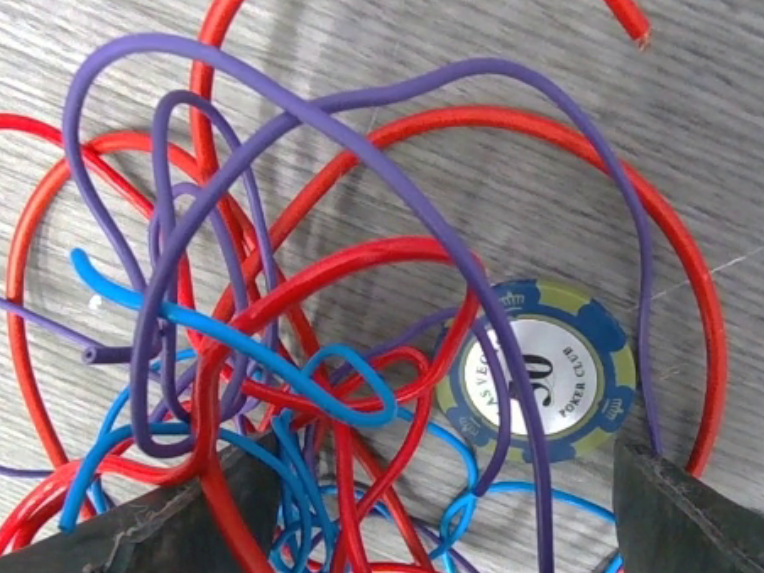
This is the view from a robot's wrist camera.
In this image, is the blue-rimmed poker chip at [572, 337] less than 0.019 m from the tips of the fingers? No
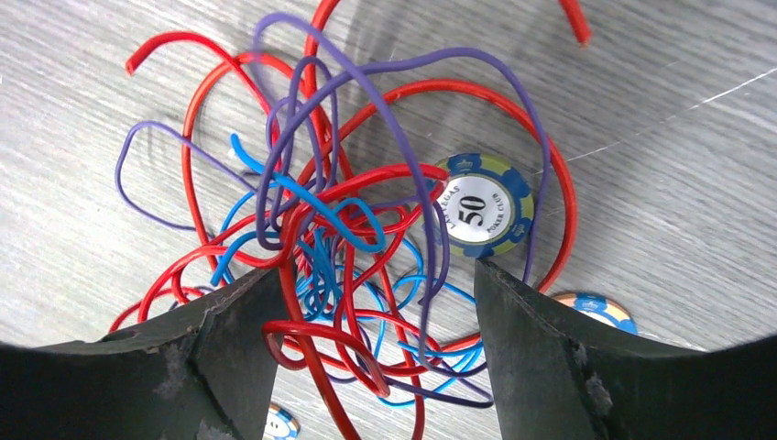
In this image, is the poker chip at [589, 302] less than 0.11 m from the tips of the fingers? Yes
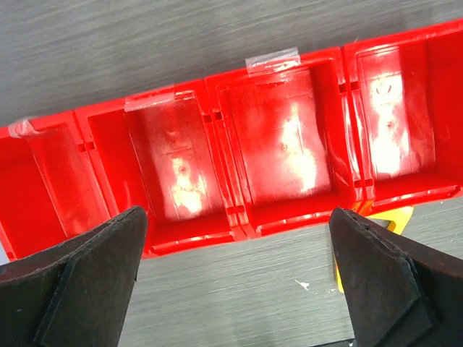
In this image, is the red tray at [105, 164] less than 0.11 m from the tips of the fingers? No
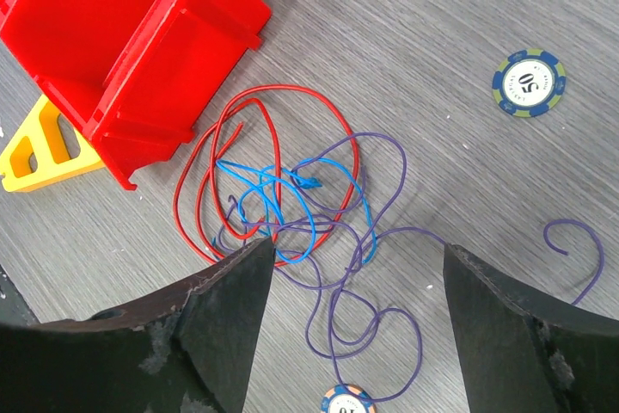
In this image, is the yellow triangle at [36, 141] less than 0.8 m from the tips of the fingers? Yes
